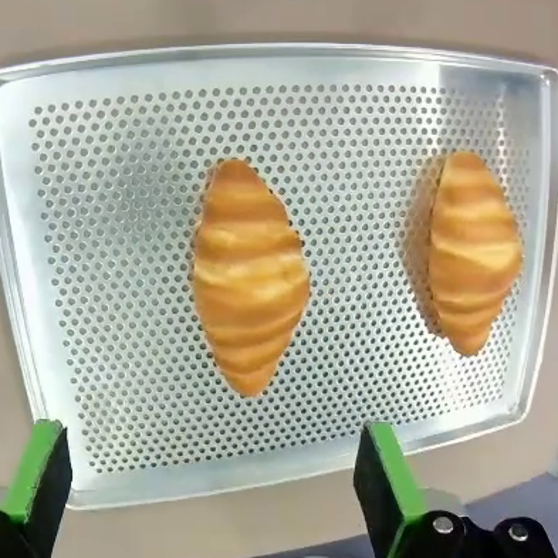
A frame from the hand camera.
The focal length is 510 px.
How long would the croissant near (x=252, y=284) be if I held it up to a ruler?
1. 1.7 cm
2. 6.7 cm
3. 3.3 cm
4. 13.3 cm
4
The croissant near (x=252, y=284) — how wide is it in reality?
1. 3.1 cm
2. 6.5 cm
2
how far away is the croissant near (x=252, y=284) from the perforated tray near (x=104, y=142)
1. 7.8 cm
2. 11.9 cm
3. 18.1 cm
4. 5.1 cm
2
